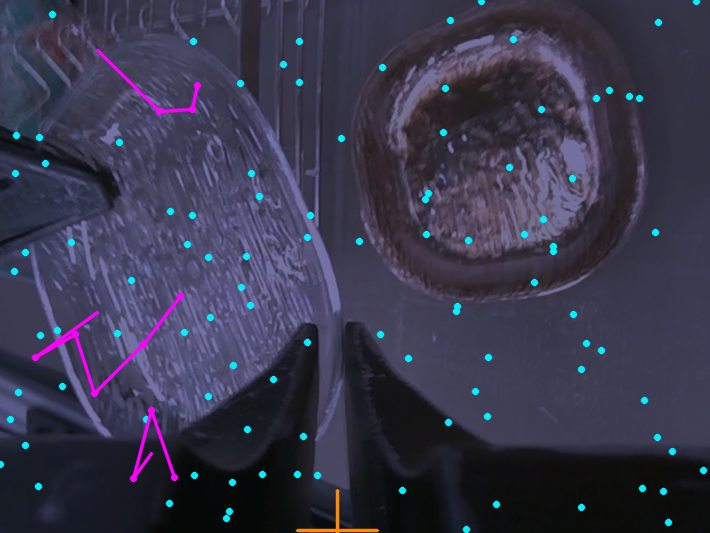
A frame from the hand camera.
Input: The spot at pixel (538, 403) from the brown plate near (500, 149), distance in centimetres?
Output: 14.3 cm
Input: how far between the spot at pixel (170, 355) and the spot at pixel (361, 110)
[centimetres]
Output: 17.2 cm
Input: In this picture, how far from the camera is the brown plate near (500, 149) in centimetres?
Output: 28.1 cm
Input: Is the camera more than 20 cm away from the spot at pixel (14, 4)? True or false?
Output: True
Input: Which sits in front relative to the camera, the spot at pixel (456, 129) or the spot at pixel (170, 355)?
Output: The spot at pixel (170, 355)
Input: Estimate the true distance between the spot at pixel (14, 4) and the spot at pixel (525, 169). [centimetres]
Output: 47.2 cm
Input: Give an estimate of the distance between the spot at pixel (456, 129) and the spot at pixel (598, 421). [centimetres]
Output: 17.3 cm
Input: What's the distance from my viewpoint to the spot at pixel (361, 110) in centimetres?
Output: 30.5 cm
